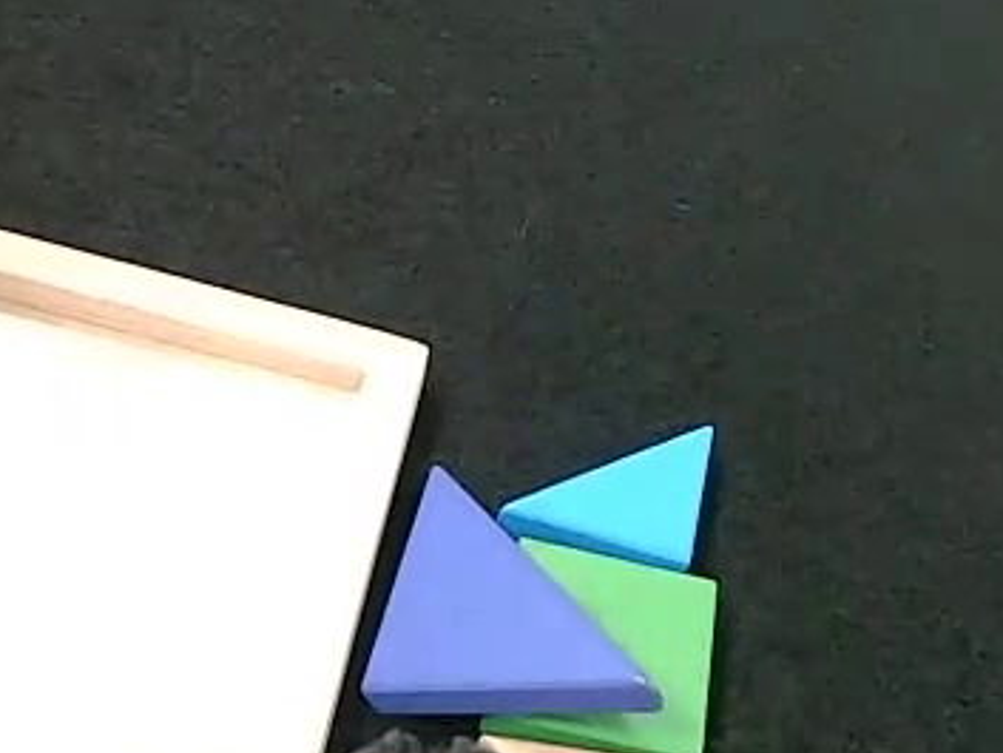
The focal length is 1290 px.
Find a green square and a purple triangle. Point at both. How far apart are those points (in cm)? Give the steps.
Green square: pixel (654, 612), depth ~ 21.6 cm
Purple triangle: pixel (484, 637), depth ~ 20.3 cm
Difference across the image ~ 2.9 cm
Depth difference = 21.6 - 20.3 = 1.3 cm
Distance = sqrt(difference across the image**2 + depth difference**2) = sqrt(2.9**2 + 1.3**2) = 3.2 cm
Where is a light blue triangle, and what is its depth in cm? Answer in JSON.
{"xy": [629, 510], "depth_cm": 22.6}
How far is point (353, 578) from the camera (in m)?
0.214
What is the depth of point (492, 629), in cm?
20.4
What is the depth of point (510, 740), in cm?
20.3
